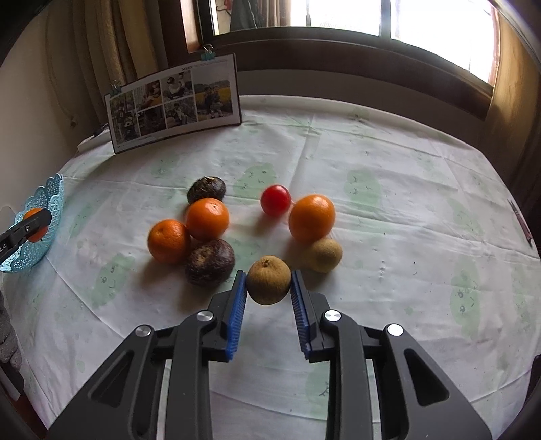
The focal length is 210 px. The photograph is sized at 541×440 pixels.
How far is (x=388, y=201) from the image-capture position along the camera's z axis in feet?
0.653

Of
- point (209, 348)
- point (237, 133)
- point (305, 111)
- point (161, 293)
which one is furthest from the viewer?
point (305, 111)

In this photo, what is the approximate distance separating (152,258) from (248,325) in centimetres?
10.9

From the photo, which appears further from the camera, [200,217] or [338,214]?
[338,214]

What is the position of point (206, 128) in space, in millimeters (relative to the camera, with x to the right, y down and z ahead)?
(-118, -178, 350)

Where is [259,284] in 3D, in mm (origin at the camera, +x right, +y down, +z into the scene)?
(-5, 33, 107)

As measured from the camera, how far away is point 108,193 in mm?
252

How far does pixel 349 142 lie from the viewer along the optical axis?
28.4 centimetres

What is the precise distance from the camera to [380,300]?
13.2 centimetres

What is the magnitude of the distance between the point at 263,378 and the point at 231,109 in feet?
1.277

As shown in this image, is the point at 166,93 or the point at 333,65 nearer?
the point at 166,93

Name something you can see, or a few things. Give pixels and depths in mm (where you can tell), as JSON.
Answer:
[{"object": "basket", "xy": [32, 251]}, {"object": "red fruit", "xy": [276, 200], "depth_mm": 183}, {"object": "small brown round fruit", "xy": [269, 279], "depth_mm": 107}]

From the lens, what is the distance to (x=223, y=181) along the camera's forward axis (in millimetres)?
217

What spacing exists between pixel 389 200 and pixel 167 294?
237 millimetres

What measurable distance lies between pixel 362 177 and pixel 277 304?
17.8 cm

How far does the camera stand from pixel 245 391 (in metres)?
0.100

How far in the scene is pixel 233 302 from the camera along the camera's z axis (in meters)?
0.084

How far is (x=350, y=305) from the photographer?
0.134 meters
